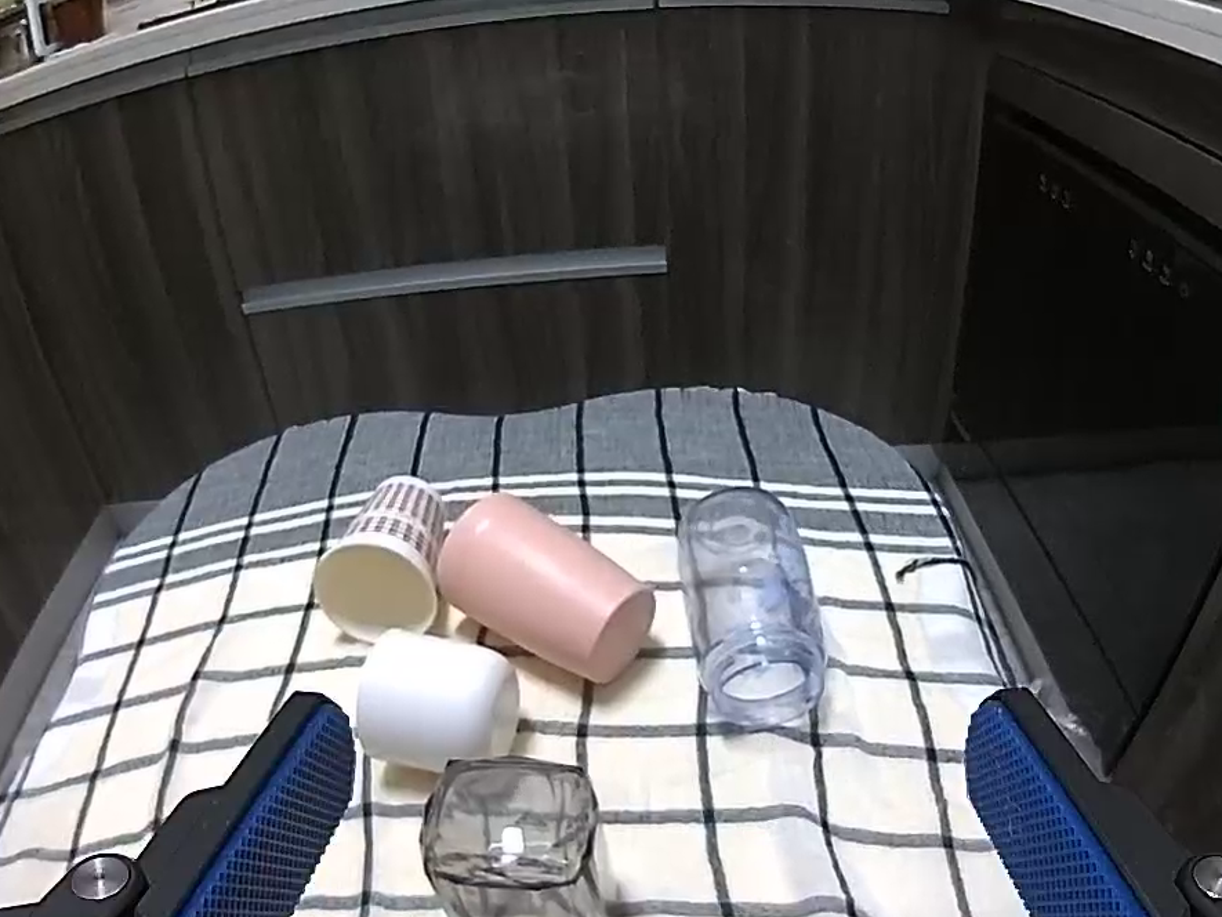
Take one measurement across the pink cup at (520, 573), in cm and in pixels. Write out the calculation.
True size: about 12.2 cm
Endpoints: (449, 529), (640, 648)
Size in pixels = sqrt((640 - 449)^2 + (648 - 529)^2) = 225 px
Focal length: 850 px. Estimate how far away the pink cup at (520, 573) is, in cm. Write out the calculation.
Depth = focal length * true size / size in pixels = 850 * 12.2 / 225 = 46.1 cm
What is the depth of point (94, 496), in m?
1.22
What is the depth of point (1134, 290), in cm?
67.7
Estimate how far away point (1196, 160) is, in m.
0.54
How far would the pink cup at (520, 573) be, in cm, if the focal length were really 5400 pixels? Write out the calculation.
Depth = focal length * true size / size in pixels = 5400 * 12.2 / 225 = 292.8 cm
